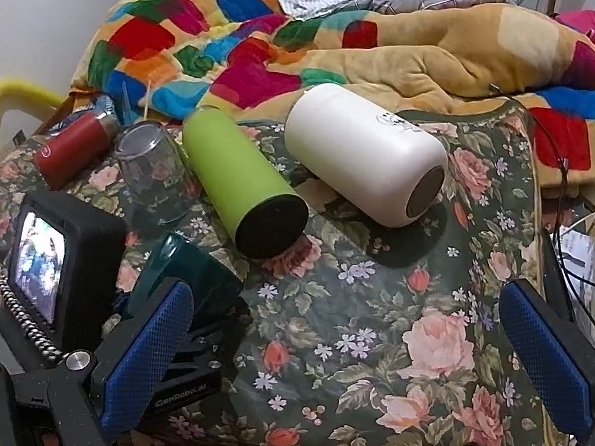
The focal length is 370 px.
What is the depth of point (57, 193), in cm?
15.3
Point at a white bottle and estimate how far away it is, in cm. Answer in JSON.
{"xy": [381, 161], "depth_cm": 26.7}
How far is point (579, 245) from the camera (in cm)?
45.7
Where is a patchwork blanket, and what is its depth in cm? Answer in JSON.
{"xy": [174, 50], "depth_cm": 76.5}
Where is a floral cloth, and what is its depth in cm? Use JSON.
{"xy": [378, 397], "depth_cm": 21.5}
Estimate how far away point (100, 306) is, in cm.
12.5
